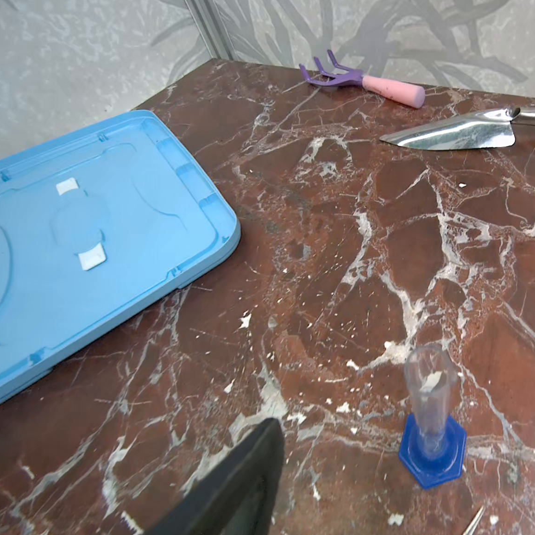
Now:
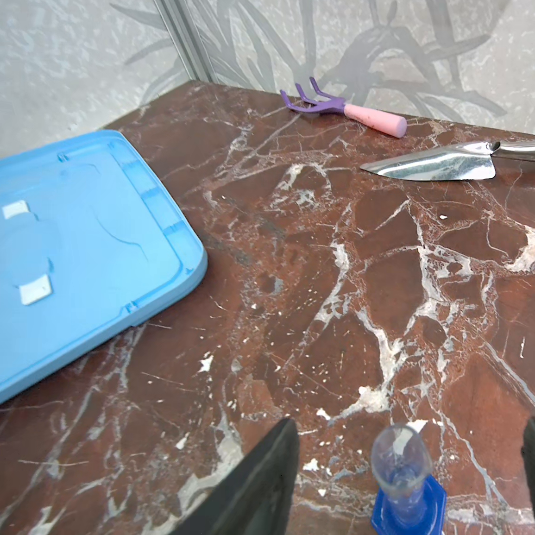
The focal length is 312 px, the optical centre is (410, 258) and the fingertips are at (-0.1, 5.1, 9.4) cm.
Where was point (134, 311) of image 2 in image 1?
[178, 275]
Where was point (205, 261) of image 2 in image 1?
[239, 231]
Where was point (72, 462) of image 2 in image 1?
[138, 402]
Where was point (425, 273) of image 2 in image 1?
[445, 239]
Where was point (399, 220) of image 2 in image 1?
[418, 189]
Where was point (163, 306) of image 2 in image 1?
[203, 271]
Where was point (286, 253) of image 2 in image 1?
[312, 222]
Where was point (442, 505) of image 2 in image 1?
[462, 444]
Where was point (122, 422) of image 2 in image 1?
[176, 370]
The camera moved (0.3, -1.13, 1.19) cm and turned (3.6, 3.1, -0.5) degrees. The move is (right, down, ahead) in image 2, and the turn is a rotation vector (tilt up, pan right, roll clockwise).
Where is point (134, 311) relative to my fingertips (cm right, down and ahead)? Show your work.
Match in image 1: (178, 275)
Lens distortion: small, but non-square pixels can throw off triangulation
Depth by eye ~ 23.9 cm
Right of the camera ~ -21.3 cm
Down from the camera ~ 3.8 cm
From the fingertips = (right, down, depth) - fingertips = (-21.3, 3.8, 23.9) - (-0.1, 5.1, 9.4) = (-21.2, -1.3, 14.5) cm
Between the fingers? no
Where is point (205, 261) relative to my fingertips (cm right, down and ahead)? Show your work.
Match in image 1: (239, 231)
Lens distortion: small, but non-square pixels can throw off triangulation
Depth by eye ~ 28.3 cm
Right of the camera = (x - centre x) * depth / focal length = (205 - 410) * 28.3 / 312 = -18.6 cm
Down from the camera = (y - centre y) * depth / focal length = (261 - 258) * 28.3 / 312 = 0.3 cm
From the fingertips = (right, down, depth) - fingertips = (-18.6, 0.3, 28.3) - (-0.1, 5.1, 9.4) = (-18.5, -4.8, 18.9) cm
Between the fingers? no
